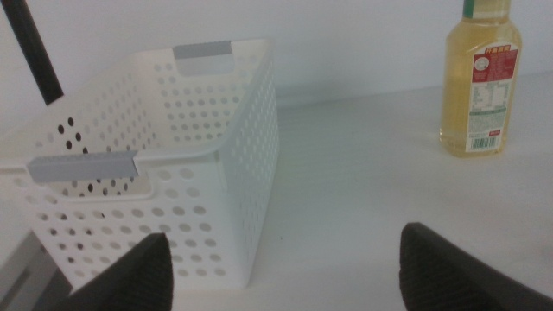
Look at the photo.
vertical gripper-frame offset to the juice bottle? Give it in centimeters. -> Up: 0.1 cm.
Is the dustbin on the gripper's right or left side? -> Left.
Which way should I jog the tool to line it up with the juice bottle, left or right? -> Right.
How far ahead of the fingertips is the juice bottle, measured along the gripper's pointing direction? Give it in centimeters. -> 28.6 cm.
